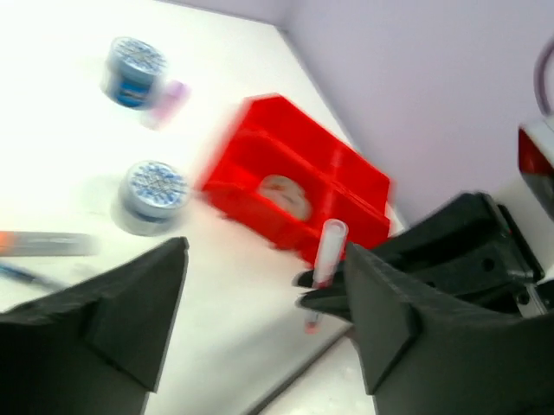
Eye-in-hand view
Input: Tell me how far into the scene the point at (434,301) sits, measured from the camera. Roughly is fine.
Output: 8 centimetres
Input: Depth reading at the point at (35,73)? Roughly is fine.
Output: 44 centimetres
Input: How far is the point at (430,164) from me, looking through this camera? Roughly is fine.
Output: 75 centimetres
